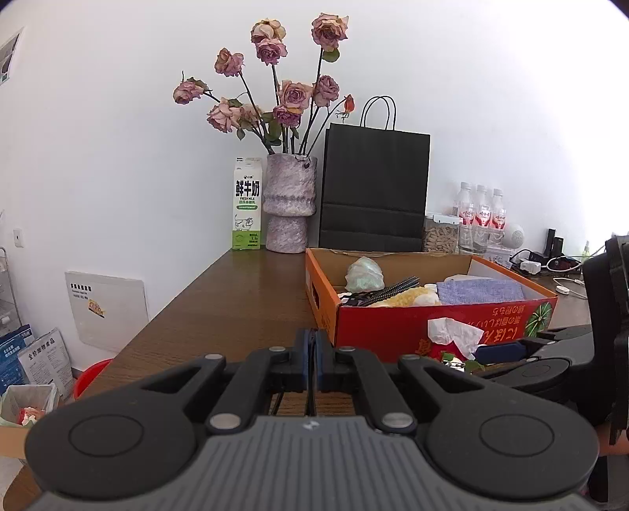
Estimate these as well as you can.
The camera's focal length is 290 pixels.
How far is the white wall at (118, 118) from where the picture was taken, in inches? Roughly 28.8 in
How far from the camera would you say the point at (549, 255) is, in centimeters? Roughly 78.5 cm
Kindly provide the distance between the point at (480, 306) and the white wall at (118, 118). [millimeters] Roughly 1078 mm
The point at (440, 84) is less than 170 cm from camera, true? Yes
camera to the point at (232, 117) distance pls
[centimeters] Roughly 54.5 cm
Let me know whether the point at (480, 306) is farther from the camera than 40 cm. No
